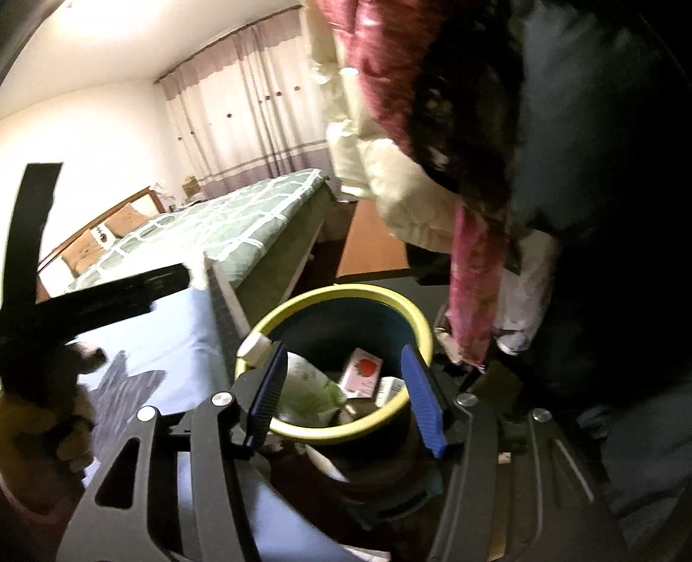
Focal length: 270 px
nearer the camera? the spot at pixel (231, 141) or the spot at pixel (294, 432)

the spot at pixel (294, 432)

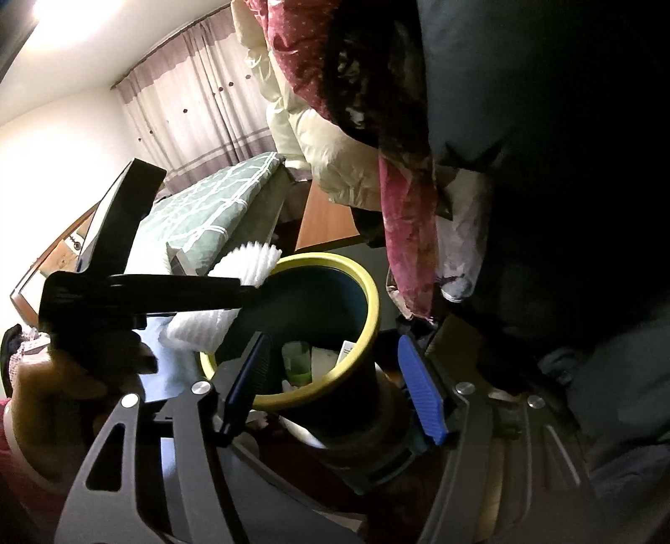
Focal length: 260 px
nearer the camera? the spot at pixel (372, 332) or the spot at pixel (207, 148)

the spot at pixel (372, 332)

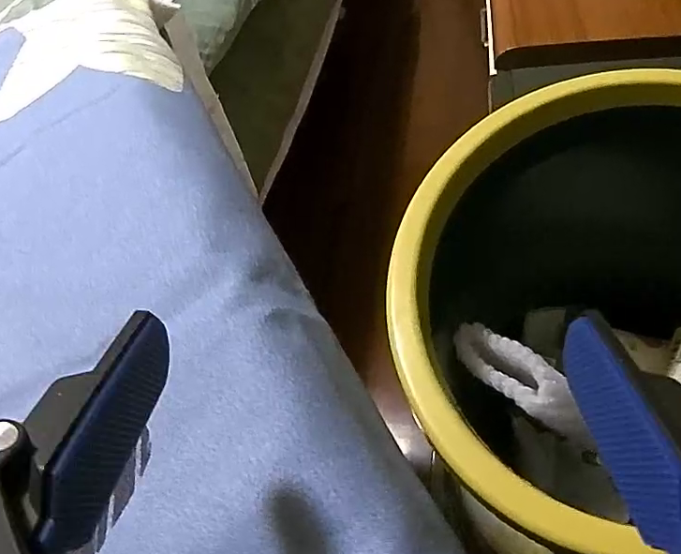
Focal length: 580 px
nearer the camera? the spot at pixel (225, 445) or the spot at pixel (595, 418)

the spot at pixel (595, 418)

